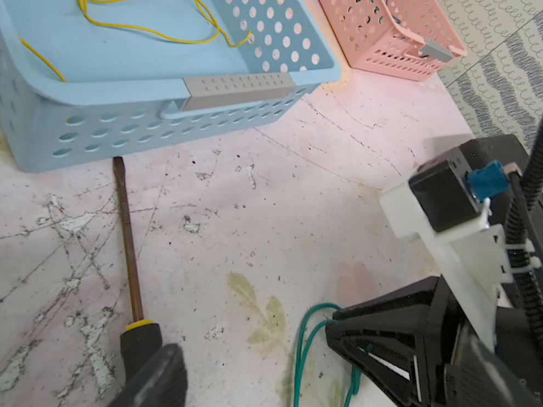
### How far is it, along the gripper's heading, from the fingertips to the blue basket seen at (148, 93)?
about 10.0 centimetres

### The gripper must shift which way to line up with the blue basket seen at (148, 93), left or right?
left

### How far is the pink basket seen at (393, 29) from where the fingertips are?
about 39.7 centimetres

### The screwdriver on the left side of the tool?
yes

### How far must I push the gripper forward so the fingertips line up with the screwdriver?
about 6.0 centimetres

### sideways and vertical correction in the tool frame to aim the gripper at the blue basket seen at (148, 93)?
left 7.9 centimetres, up 3.5 centimetres

